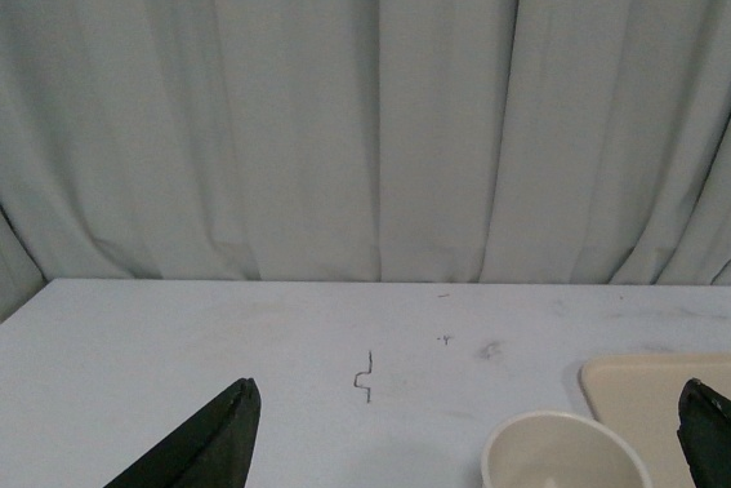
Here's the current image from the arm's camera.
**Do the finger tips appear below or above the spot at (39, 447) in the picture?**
In the picture, the finger tips are above the spot at (39, 447).

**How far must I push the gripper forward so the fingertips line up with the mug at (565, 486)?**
Estimated 16 centimeters.

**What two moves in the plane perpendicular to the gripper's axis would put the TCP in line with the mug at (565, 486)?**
Go 10 centimeters right and 24 centimeters down.

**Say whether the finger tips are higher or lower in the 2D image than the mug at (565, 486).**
The finger tips are higher in the 2D image.

